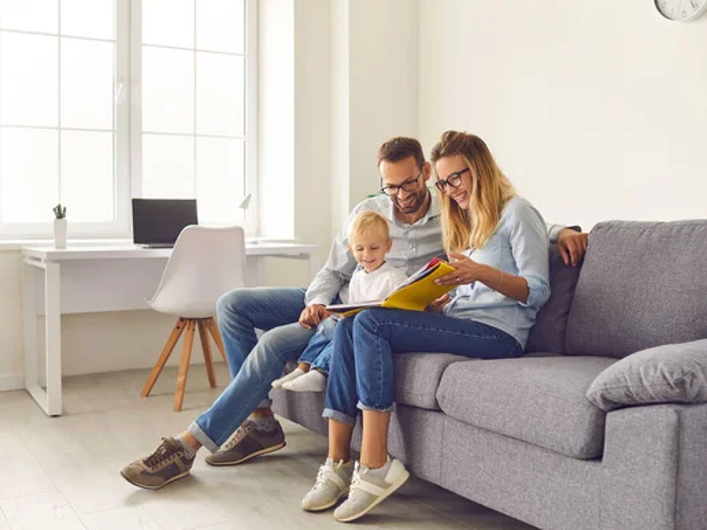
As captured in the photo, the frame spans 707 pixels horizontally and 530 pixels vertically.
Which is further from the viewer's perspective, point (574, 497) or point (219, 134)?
point (219, 134)

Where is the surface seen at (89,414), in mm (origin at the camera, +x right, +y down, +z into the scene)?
(-1045, 592, 3350)

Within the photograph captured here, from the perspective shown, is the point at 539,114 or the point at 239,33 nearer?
the point at 539,114

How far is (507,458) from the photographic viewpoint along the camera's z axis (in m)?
1.98

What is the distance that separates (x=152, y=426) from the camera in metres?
3.16

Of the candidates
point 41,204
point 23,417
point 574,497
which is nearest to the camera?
point 574,497

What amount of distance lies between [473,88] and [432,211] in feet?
5.64

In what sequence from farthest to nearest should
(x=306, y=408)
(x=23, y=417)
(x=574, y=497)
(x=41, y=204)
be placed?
(x=41, y=204)
(x=23, y=417)
(x=306, y=408)
(x=574, y=497)

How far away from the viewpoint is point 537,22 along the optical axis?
12.5 ft

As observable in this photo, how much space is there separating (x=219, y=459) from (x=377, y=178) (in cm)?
226

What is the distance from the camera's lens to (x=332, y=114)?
4.60 metres

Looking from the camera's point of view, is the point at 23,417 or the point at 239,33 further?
the point at 239,33

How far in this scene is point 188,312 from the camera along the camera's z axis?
11.5ft

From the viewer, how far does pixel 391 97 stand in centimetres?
456

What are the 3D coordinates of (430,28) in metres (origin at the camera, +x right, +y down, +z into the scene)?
(0.41, -1.26, 4.53)

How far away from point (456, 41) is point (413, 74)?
377 mm

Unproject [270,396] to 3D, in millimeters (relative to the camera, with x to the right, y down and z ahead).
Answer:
(-281, 445, 2874)

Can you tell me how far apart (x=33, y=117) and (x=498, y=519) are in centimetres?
301

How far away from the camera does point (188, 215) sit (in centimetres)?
394

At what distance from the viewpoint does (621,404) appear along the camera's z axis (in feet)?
5.74

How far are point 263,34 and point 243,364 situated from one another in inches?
104

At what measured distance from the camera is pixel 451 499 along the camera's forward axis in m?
2.36

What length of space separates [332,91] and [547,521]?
10.3 ft
